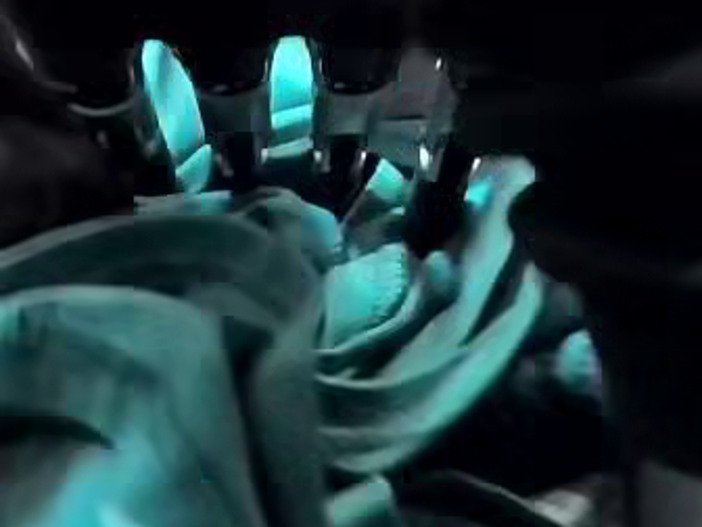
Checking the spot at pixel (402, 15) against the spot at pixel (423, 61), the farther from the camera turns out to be the spot at pixel (423, 61).
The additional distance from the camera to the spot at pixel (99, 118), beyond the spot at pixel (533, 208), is 0.040 metres.
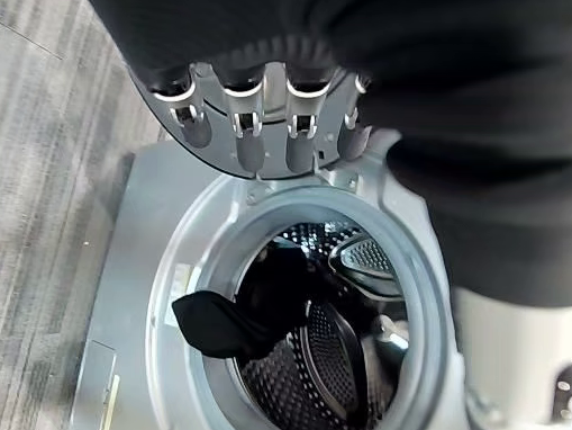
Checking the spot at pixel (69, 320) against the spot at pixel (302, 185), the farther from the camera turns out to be the spot at pixel (69, 320).
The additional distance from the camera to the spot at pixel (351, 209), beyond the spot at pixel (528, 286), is 0.339 metres.
